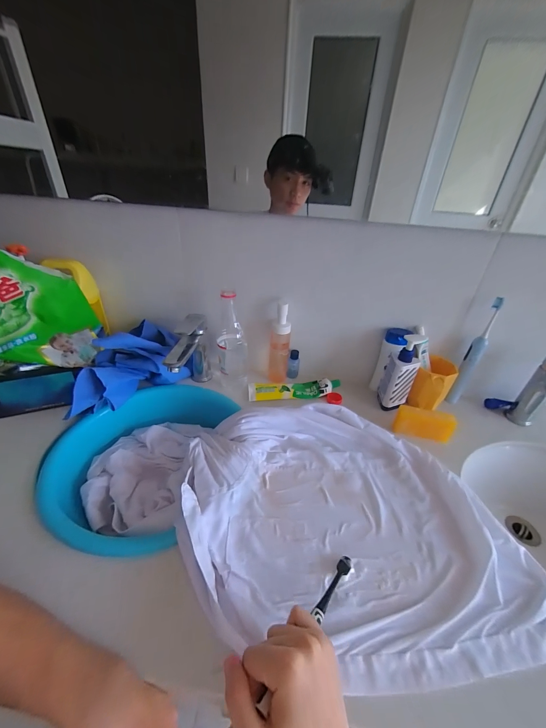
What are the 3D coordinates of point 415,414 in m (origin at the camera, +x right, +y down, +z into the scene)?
(0.269, 0.096, 0.534)

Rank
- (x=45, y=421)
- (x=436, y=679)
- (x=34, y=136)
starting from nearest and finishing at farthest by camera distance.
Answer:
(x=436, y=679) < (x=45, y=421) < (x=34, y=136)

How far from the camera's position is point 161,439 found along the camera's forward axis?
1.858ft

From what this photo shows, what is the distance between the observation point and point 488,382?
63.4 centimetres

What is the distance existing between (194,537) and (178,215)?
1.871 feet

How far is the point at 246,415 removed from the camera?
53.8 cm

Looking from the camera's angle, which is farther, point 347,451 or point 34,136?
point 34,136

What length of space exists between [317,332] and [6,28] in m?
1.71

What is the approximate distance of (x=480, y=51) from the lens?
143.7cm

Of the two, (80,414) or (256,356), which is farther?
(256,356)

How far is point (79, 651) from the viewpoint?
273 mm

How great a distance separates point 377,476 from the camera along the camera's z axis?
48.1 cm

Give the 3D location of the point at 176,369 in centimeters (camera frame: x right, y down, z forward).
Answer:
(-17.8, 0.9, 52.0)

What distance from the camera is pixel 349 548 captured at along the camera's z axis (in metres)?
0.39

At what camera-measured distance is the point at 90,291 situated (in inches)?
24.84

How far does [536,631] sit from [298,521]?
0.941 ft

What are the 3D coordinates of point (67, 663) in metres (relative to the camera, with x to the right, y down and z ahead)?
(-0.192, 0.279, 0.264)

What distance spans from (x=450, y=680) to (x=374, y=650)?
75 mm

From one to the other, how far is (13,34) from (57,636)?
196.3cm

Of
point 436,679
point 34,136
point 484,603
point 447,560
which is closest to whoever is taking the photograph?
point 436,679

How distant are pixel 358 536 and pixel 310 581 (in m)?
0.09

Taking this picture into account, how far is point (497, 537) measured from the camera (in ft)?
1.33

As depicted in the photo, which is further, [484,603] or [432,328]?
[432,328]
